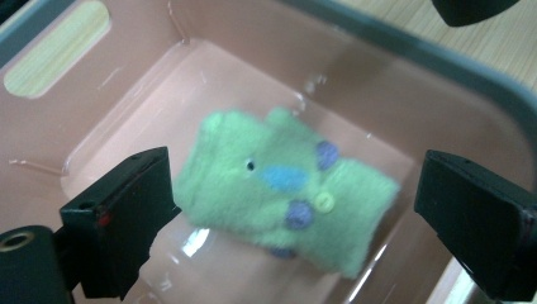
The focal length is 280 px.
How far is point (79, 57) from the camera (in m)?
0.20
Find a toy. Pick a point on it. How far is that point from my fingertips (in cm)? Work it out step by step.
Where the fingertips would meet: pixel (291, 170), depth ≈ 11.4 cm
Toy: pixel (267, 186), depth ≈ 14.3 cm
Ahead = object depth - fingertip depth = 14.3 - 11.4 = 2.9 cm
Right of the fingertips ≈ -1.0 cm
Down from the fingertips ≈ 1.1 cm
Distance = √(ahead² + right² + down²) = √(2.9² + (-1.0)² + 1.1²) = 3.3 cm
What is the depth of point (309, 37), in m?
0.16
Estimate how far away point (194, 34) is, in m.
0.24
